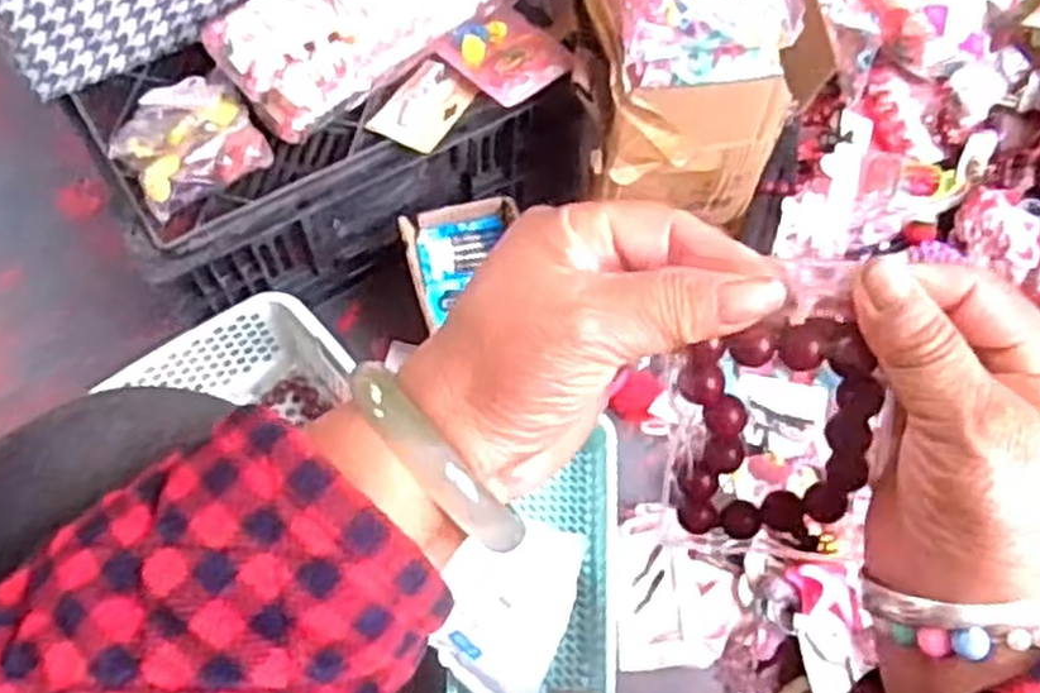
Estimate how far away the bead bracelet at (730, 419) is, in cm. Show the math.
Edge pixels: (808, 320), (808, 546)
Real size: about 7.4 cm
Size in the image = 546 - 320 = 226 px
Focal length: about 950 px
Distance from the camera = focal length * real size / size in the image = 950 * 7.4 / 226 = 31.1 cm
